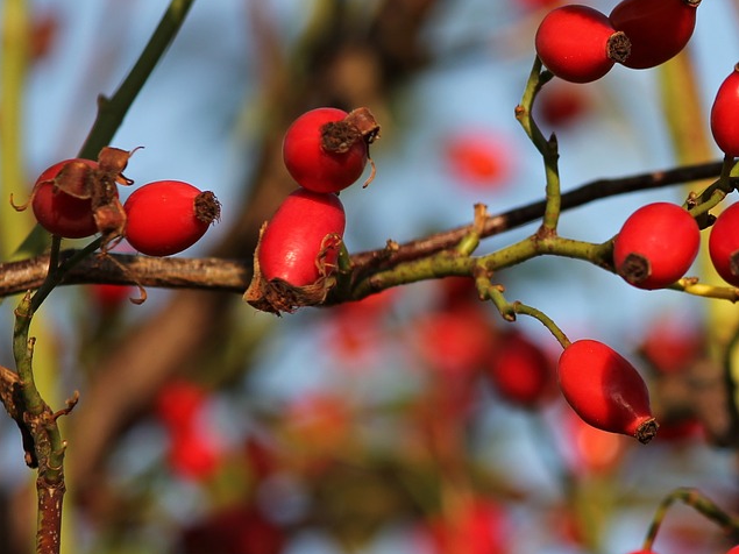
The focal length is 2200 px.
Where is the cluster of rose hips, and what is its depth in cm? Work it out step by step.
Position in the image: (311, 208)
Endpoints: (276, 312), (345, 111)
Span in the image = sqrt((345 - 276)**2 + (312 - 111)**2) = 213 px
True span ~ 2.9 cm
Depth = focal length * true span / span in the image = 2200 * 2.9 / 213 = 30.0 cm
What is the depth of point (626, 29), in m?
0.30
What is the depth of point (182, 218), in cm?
29.6
